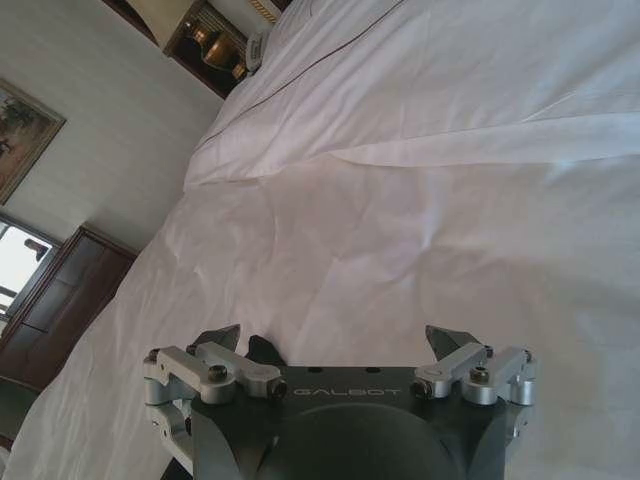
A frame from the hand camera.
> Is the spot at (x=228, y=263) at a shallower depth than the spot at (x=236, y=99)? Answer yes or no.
yes
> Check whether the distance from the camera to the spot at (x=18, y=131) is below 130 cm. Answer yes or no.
no
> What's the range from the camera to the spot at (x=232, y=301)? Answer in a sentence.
Seen from the camera, the spot at (x=232, y=301) lies at a depth of 59.4 cm.
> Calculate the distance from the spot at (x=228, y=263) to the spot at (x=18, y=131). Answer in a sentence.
Going straight from the spot at (x=228, y=263) to the spot at (x=18, y=131) covers 312.3 cm.
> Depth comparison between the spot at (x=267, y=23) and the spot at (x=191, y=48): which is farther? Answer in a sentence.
Of the spot at (x=267, y=23) and the spot at (x=191, y=48), the one farther from the camera is the spot at (x=191, y=48).
